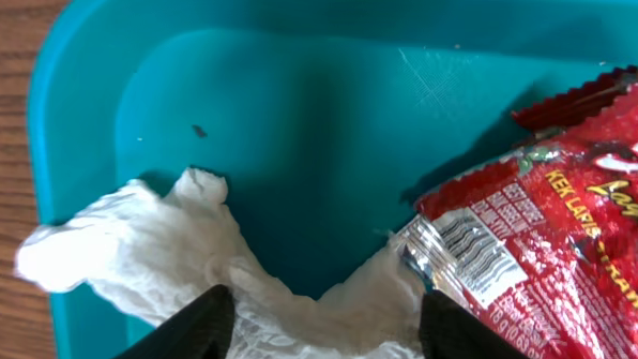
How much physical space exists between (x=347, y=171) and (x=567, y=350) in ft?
0.237

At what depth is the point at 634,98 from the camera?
0.074 metres

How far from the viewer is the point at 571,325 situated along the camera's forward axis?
0.081 meters

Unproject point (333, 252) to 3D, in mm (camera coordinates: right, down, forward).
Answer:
(5, 23, 111)

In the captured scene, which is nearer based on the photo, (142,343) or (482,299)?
(142,343)

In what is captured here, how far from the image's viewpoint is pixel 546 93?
0.310 feet

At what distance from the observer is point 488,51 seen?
0.092 meters

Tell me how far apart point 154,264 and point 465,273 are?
83mm

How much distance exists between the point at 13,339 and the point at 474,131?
18.1 centimetres

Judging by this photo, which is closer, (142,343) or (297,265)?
(142,343)

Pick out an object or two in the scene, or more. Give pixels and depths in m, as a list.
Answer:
- crumpled white paper napkin [146,254]: 0.098 m
- red printed snack wrapper [564,234]: 0.078 m
- teal plastic serving tray [305,105]: 0.101 m

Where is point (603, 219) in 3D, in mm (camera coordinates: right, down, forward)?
(64, 9, 76)

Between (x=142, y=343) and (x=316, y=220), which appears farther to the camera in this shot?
(x=316, y=220)

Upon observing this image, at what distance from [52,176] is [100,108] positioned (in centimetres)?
2.3

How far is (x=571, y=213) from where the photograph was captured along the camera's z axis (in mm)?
77

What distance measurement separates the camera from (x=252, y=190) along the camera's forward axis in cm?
10.9

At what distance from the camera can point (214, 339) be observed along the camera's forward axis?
0.081 metres

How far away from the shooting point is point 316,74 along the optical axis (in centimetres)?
9.9
